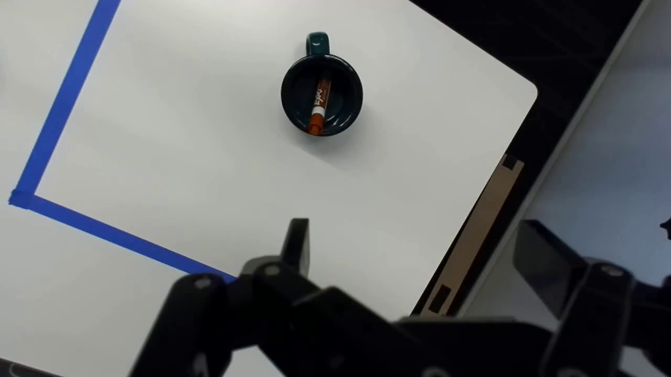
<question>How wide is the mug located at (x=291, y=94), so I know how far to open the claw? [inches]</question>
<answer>4.0</answer>
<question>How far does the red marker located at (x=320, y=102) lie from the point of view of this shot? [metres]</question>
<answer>0.500</answer>
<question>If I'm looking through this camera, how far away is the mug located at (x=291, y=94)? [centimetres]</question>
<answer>50.4</answer>
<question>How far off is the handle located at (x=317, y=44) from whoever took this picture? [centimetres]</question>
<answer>48.5</answer>
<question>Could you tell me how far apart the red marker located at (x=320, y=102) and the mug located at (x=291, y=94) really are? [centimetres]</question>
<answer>3.9</answer>
